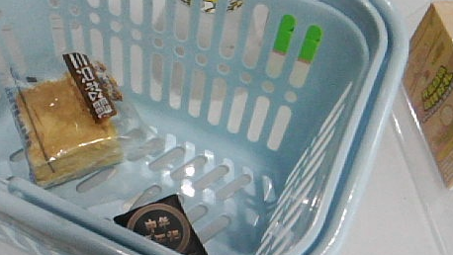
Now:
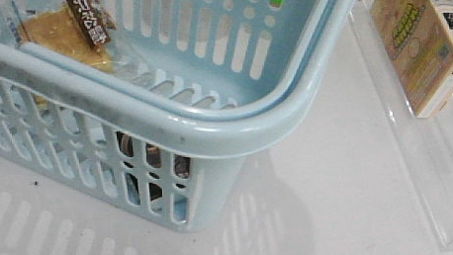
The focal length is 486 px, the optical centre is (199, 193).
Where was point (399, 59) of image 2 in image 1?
[429, 124]
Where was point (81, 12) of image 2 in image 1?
[85, 83]
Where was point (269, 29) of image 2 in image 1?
[290, 104]
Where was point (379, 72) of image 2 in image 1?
[406, 135]
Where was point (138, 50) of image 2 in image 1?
[147, 115]
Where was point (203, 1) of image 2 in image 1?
[217, 72]
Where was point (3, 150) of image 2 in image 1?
out of view
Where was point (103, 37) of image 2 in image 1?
[108, 110]
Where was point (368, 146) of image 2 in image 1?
[395, 223]
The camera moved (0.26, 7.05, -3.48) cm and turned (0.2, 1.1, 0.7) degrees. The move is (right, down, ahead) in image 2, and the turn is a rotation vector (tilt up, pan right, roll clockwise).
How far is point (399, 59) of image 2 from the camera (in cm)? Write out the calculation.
Match in image 1: (429, 124)
Lens distortion: small
With the camera's turn undone = (429, 124) rotated by (-0.2, -1.1, -0.7) degrees = (417, 124)
Shift in y = 124 − 59 = 65 px
Pixels from centre = 124 − 193 = -69 px
Depth = (focal length × move down − pixels from centre × move ahead) / shift = (486 × 7.05 − (-69) × (-3.48)) / 65 = (3426.3 − 240.12) / 65 = 3186.18 / 65 = 49.0 cm
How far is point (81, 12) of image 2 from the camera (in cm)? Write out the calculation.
Match in image 1: (85, 83)
Lens distortion: small
With the camera's turn undone = (85, 83) rotated by (-0.2, -1.1, -0.7) degrees = (74, 86)
Shift in y = 86 − 12 = 74 px
Pixels from centre = 86 − 193 = -107 px
Depth = (focal length × move down − pixels from centre × move ahead) / shift = (486 × 7.05 − (-107) × (-3.48)) / 74 = (3426.3 − 372.36) / 74 = 3053.94 / 74 = 41.3 cm
